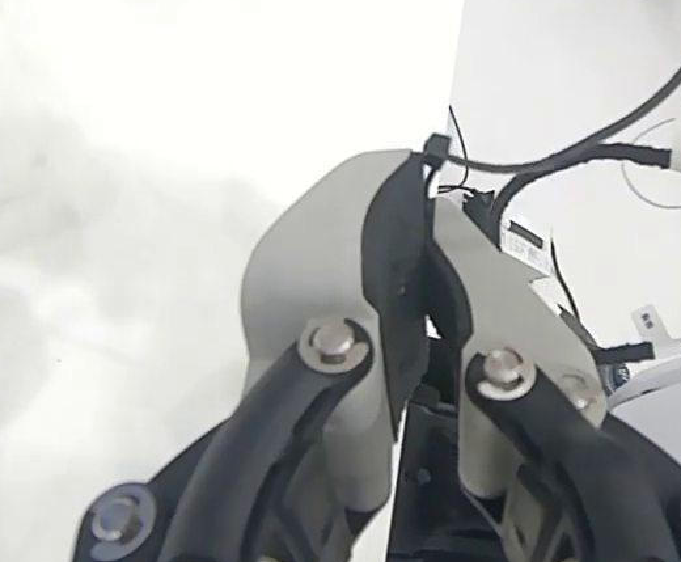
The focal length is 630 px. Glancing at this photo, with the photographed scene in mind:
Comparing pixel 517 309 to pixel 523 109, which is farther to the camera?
pixel 523 109

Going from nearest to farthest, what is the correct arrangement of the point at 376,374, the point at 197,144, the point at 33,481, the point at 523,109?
the point at 376,374 → the point at 33,481 → the point at 197,144 → the point at 523,109

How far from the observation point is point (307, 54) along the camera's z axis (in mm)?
333

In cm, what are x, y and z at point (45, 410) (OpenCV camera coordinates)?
(-10.1, 4.4, 23.3)

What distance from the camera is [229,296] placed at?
0.29m

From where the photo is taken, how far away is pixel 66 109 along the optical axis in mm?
246

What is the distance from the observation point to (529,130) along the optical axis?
179.4 cm

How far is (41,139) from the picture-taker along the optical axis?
9.42 inches

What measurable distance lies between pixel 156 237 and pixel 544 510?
8.55 inches

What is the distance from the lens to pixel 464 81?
1.62 meters

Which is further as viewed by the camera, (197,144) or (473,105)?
(473,105)

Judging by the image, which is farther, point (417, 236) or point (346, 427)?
point (417, 236)

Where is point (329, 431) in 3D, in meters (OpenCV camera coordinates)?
(-0.001, 0.020, 0.087)

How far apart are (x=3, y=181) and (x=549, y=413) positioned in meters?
0.21

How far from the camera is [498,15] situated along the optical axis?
1760 millimetres

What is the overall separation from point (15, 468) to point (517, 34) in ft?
6.28

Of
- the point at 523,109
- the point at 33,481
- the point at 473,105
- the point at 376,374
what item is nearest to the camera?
the point at 376,374

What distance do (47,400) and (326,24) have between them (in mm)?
236

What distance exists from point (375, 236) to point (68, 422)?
179 mm

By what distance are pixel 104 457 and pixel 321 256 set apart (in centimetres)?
18.3

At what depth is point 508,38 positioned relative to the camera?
178.4 cm

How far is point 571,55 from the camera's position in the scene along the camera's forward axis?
2.03m

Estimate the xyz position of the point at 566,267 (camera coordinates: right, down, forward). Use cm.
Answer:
(68.9, -3.7, 185.7)
